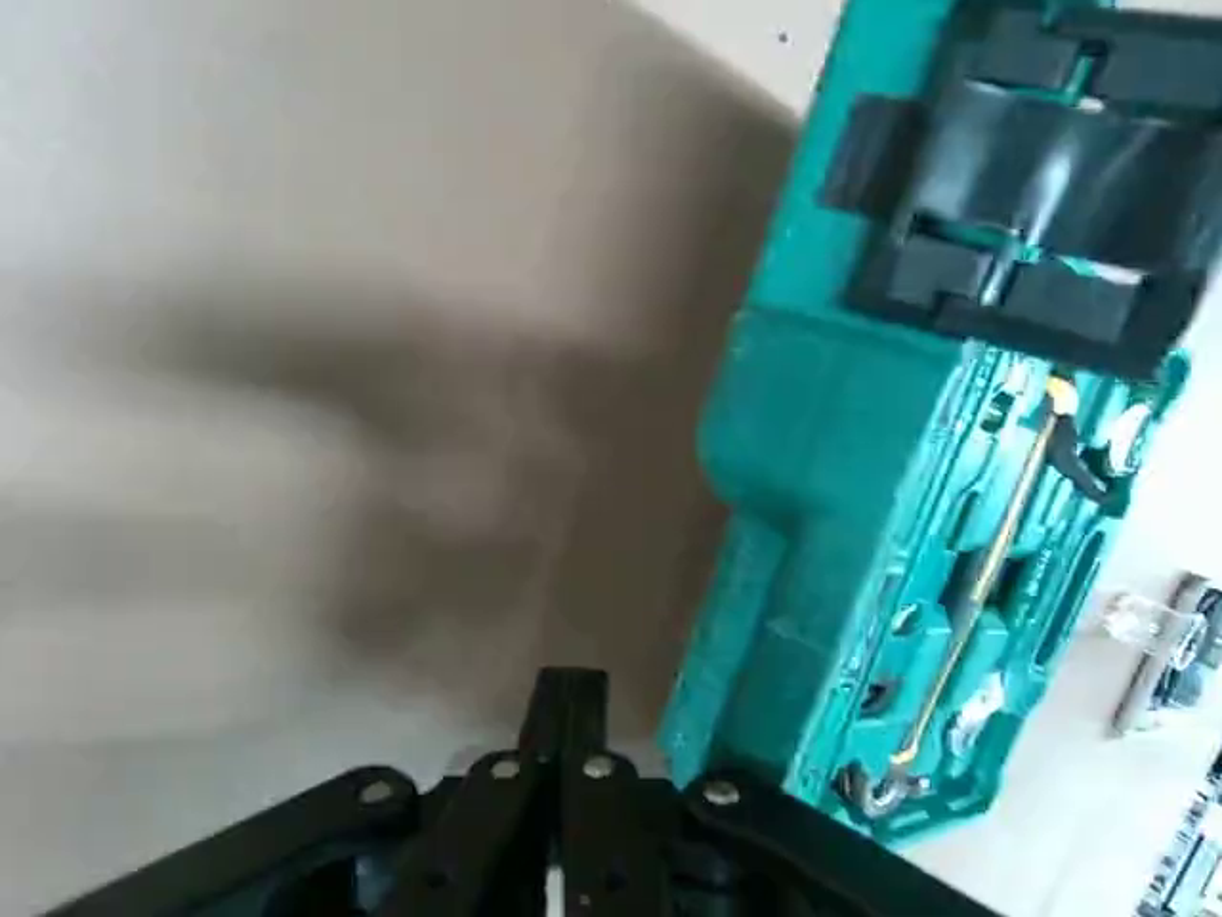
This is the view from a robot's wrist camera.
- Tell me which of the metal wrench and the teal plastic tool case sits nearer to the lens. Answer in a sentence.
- The teal plastic tool case is nearer the lens.
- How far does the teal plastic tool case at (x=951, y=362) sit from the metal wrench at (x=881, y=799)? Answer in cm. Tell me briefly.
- Around 36.1 cm, point to point.
